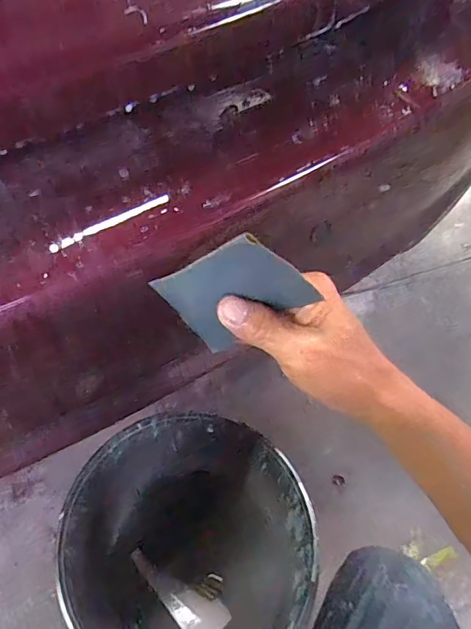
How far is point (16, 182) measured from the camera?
0.325 metres

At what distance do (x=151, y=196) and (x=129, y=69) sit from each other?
11.6 centimetres

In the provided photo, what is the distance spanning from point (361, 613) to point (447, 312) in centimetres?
73.9

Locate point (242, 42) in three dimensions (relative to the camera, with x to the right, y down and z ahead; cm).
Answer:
(0.5, -22.8, 38.9)

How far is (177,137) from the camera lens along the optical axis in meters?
0.356

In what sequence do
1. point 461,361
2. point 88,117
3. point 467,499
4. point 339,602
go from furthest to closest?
point 461,361
point 339,602
point 88,117
point 467,499

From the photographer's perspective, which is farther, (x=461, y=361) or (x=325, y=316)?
(x=461, y=361)

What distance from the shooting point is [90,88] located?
0.351m

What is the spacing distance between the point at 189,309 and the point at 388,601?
0.458 m

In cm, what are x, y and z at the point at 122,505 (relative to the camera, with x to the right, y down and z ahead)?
(-17.4, 29.3, 69.6)

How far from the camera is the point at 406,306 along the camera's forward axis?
3.668ft

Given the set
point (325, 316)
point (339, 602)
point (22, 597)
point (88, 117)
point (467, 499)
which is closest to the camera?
point (325, 316)

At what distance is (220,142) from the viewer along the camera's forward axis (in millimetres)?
354

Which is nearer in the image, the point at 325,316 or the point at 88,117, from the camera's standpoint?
the point at 325,316

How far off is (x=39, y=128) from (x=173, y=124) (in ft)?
0.333

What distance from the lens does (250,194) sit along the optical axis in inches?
13.56

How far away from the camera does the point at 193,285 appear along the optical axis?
31.9 cm

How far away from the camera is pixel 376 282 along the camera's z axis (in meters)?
1.122

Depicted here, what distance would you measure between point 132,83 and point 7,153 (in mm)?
112

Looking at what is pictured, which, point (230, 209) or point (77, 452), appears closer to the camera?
point (230, 209)

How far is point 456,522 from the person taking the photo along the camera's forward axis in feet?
1.109

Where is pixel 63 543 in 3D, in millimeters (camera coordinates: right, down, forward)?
(-199, 264, 519)

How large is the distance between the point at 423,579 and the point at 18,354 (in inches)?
21.45
